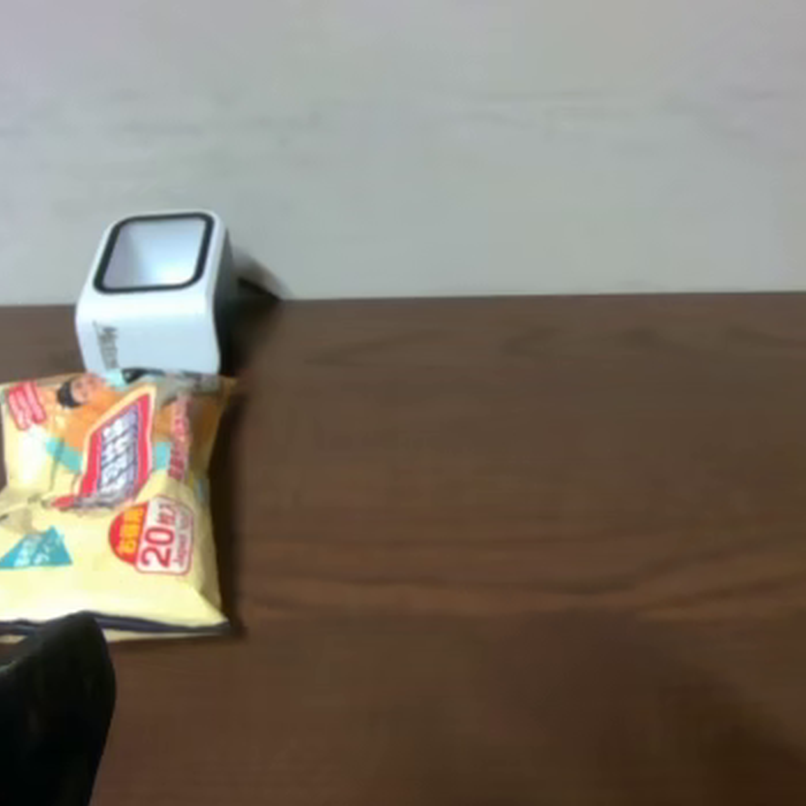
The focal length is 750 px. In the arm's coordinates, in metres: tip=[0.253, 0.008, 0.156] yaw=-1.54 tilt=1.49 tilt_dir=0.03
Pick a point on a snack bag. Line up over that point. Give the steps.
Snack bag: at (86, 542)
Going straight down, the gripper lands: below the picture
Gap right in the picture ≈ -0.165 m
Gap up in the picture ≈ 0.168 m
Picture right, in the arm's axes = (cos(yaw), sin(yaw)) = (cos(-1.54), sin(-1.54)) = (0.031, -1.000)
Picture up, in the arm's axes = (-sin(yaw), cos(yaw)) = (1.000, 0.031)
Move = gap right · picture right + gap up · picture up = -0.165 · (0.031, -1.000) + 0.168 · (1.000, 0.031) = (0.163, 0.170) m
Target = tip + move = (0.253, 0.008) + (0.163, 0.170) = (0.416, 0.178) m
Distance to move = √(0.163² + 0.170²) = 0.236 m
Already lined up (within 0.02 m)? 0.236 ≥ 0.02, so no
